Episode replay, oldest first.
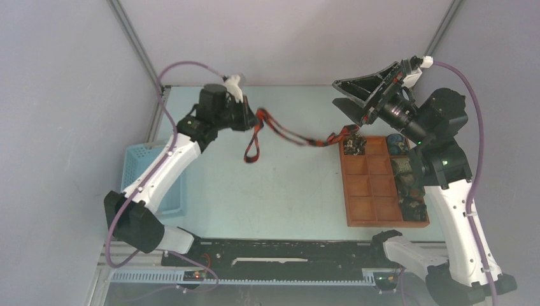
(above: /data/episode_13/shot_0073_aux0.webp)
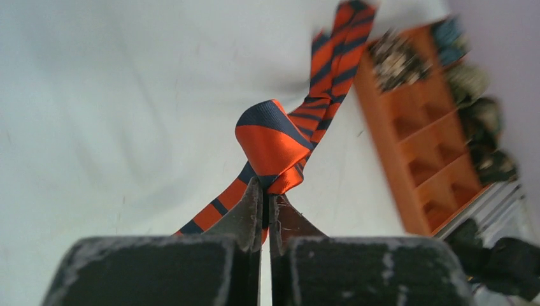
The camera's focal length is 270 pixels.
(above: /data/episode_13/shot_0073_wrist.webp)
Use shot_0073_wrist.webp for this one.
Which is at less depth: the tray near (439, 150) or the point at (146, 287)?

point at (146, 287)

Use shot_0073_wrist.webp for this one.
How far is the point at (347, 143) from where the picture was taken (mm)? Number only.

450

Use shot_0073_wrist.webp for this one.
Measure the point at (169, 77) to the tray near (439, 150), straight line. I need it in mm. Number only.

474

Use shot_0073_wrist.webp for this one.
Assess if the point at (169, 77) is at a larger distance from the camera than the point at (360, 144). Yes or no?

No.

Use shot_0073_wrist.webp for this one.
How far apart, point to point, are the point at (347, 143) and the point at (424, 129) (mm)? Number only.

139

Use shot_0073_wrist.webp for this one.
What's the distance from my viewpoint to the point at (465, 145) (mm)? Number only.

505

